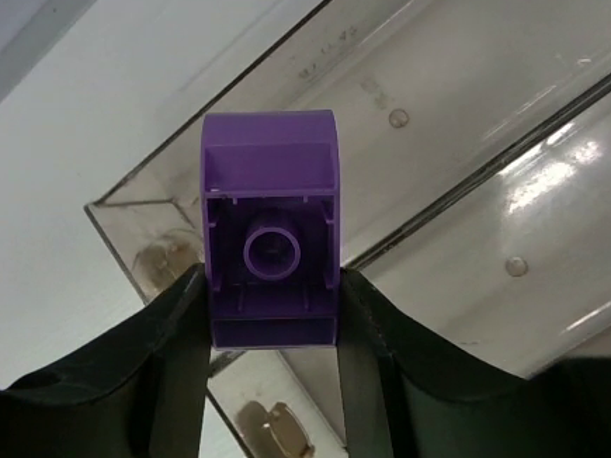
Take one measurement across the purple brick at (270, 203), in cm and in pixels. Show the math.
True size ≈ 5.8 cm
Opposite edges: (270, 113), (270, 347)
Size in the image = 347 - 113 = 234 px
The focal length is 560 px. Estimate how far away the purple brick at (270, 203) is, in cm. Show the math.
Distance = focal length · true size / size in the image = 560 · 5.8 / 234 = 13.9 cm
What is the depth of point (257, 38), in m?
0.26
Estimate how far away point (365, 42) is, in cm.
24.0
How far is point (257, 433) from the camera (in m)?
0.21
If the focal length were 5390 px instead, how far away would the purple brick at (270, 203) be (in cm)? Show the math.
Distance = focal length · true size / size in the image = 5390 · 5.8 / 234 = 133.6 cm
